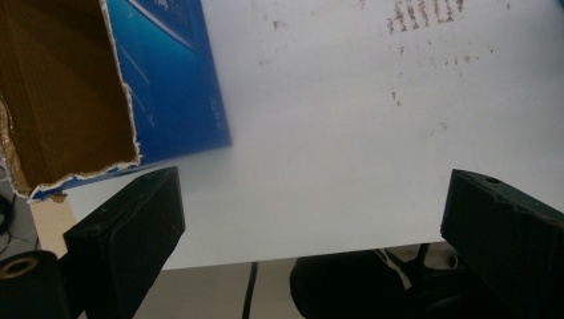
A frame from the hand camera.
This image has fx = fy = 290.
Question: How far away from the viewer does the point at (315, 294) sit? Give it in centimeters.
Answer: About 46.3 cm from the camera.

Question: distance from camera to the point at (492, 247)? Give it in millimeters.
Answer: About 74 mm.

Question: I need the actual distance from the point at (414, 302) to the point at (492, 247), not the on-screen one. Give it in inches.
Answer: I'd say 21.6 in.

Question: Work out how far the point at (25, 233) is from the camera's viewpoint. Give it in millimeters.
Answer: About 1199 mm.

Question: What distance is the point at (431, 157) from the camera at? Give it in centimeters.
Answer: About 30.1 cm from the camera.

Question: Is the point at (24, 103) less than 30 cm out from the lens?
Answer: Yes.

